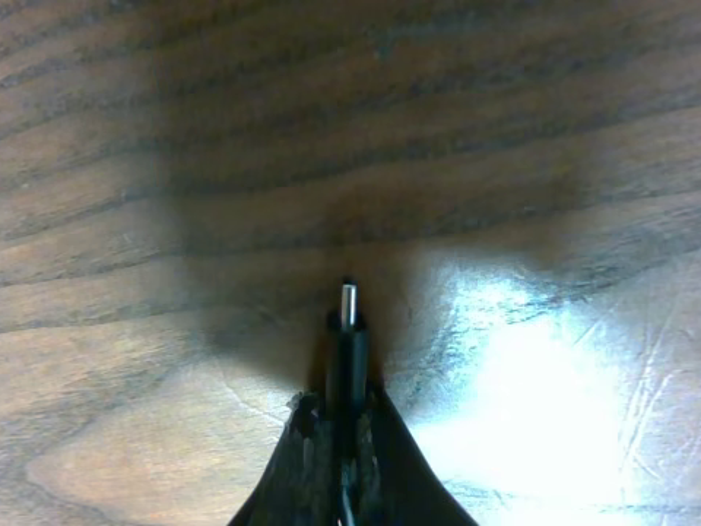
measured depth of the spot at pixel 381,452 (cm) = 7
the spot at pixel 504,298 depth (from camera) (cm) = 8
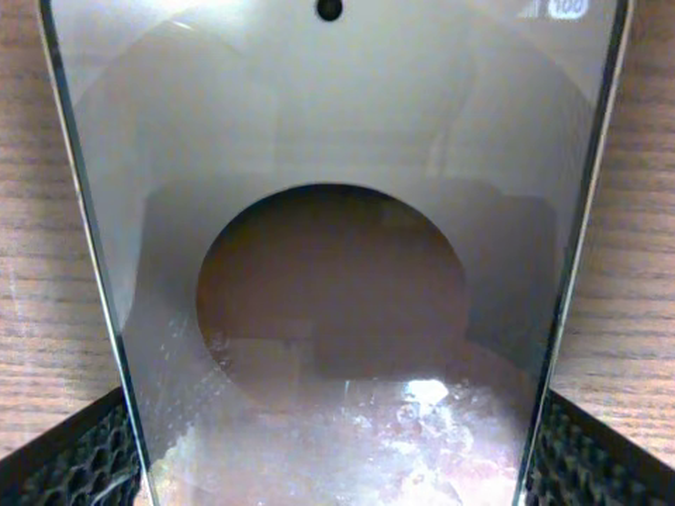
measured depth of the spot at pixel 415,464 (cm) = 9
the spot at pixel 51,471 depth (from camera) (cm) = 7
